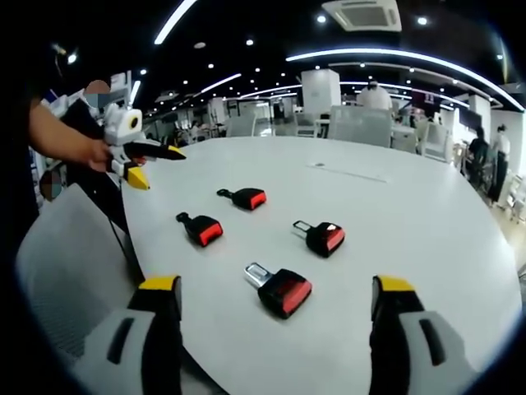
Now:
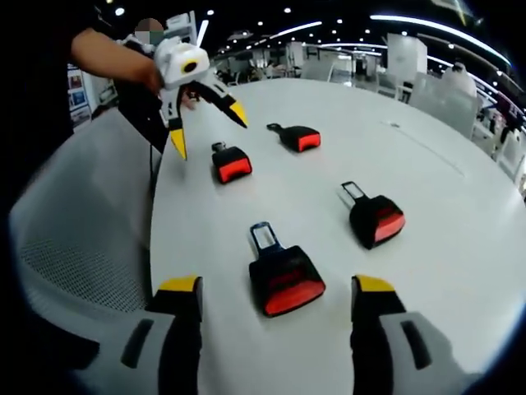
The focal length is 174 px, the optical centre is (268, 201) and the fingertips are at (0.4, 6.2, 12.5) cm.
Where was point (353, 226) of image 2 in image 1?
[311, 248]
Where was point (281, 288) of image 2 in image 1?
[286, 293]
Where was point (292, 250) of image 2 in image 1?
[281, 271]
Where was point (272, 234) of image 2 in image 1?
[262, 269]
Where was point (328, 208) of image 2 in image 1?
[289, 243]
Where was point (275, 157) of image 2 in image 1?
[234, 218]
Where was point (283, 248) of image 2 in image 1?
[273, 273]
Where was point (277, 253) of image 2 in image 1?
[272, 276]
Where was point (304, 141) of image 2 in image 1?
[255, 200]
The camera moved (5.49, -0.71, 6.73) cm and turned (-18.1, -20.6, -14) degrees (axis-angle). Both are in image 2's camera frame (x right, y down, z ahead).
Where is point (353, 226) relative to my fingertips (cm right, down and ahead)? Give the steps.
Same point in image 1: (311, 248)
Lens distortion: too large to triangulate
Estimated depth ≈ 16.1 cm
Right of the camera ≈ 8.7 cm
Down from the camera ≈ 2.6 cm
Offset = (right, down, depth) − fingertips = (8.7, 2.6, 16.1) − (0.4, 6.2, 12.5) = (8.3, -3.6, 3.6) cm
If I closed now, would that point be between the fingertips? no
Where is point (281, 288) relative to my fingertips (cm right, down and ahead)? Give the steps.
Same point in image 1: (286, 293)
Lens distortion: small
With the camera's turn undone = (286, 293) rotated by (18.1, 20.6, 14) degrees = (332, 244)
Disparity in x = 332 − 281 = 51 px
Pixels from centre = 332 − 268 = 64 px
Depth = (focal length × move right − pixels from centre × move ahead) / disparity = (174 × 5.49 − 64 × 6.73) / 51 = (955.26 − 430.72) / 51 = 524.54 / 51 = 10.3 cm
Right of the camera ≈ 0.9 cm
Down from the camera ≈ 5.7 cm
Offset = (right, down, depth) − fingertips = (0.9, 5.7, 10.3) − (0.4, 6.2, 12.5) = (0.5, -0.5, -2.2) cm
If I closed now, would that point be between the fingertips? yes
